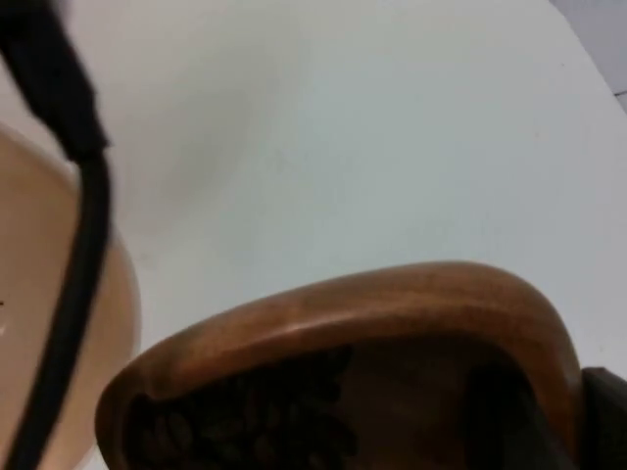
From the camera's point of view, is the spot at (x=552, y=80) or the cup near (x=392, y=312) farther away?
spot at (x=552, y=80)
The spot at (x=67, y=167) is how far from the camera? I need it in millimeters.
314
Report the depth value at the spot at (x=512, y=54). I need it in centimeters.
50.1
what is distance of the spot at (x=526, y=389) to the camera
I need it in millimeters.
107
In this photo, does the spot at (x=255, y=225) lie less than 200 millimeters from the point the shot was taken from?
no
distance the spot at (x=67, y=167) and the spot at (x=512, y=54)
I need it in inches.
14.6
